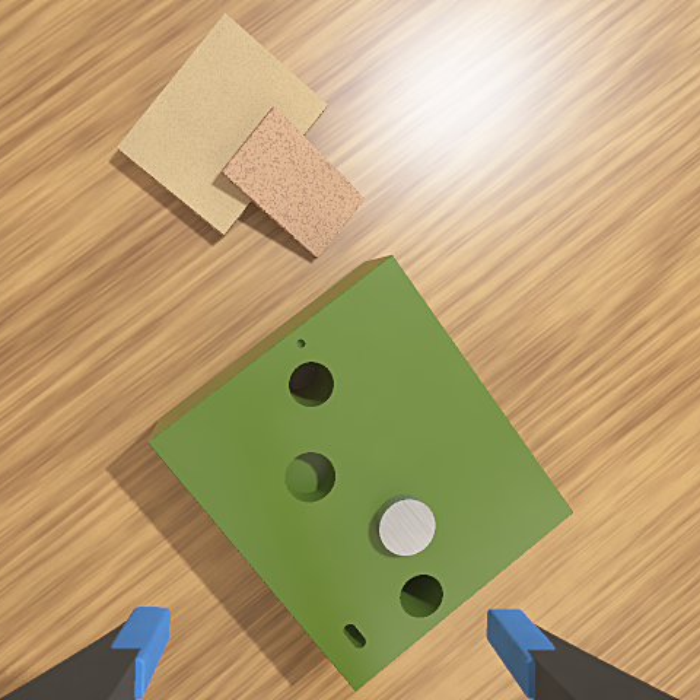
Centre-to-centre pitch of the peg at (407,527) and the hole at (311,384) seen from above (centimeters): 9.4
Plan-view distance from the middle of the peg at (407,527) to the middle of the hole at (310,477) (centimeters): 5.9
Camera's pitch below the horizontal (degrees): 77
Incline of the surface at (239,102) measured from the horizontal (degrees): 0
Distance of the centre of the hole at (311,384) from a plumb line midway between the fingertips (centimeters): 4.4
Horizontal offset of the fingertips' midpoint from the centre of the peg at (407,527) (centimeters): 8.2
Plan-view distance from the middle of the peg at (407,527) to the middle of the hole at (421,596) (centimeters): 4.6
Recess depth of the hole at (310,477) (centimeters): 1.6
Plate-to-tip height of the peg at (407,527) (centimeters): 0.9
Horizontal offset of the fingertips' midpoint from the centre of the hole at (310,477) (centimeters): 2.3
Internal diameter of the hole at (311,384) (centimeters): 2.4
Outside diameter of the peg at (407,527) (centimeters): 3.2
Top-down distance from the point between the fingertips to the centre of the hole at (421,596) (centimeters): 11.8
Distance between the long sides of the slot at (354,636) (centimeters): 0.7
